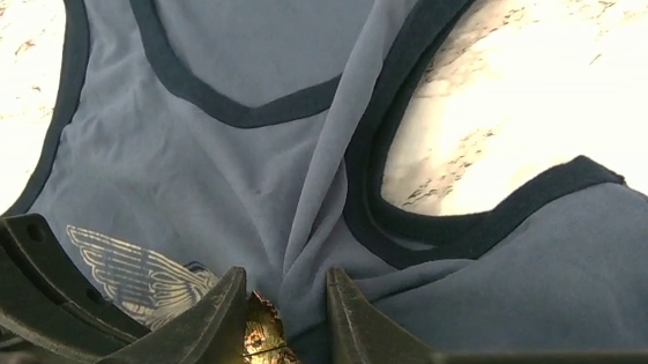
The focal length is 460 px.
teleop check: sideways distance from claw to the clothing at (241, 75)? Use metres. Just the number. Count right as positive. -0.026
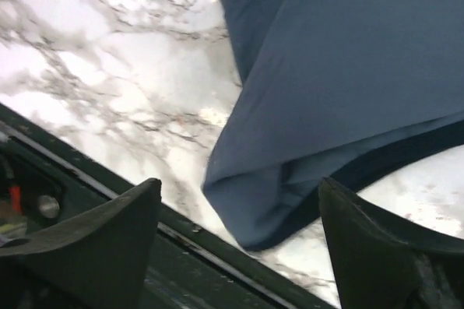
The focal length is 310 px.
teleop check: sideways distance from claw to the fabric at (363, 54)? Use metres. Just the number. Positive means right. 0.094
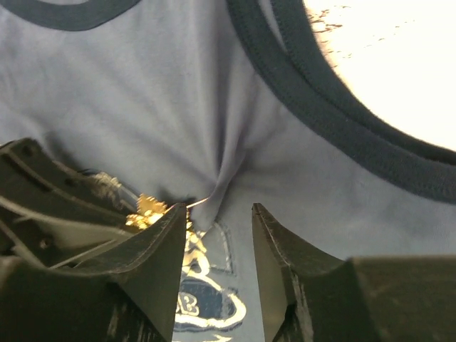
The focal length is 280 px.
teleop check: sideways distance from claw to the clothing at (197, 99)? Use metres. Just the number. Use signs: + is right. -0.013
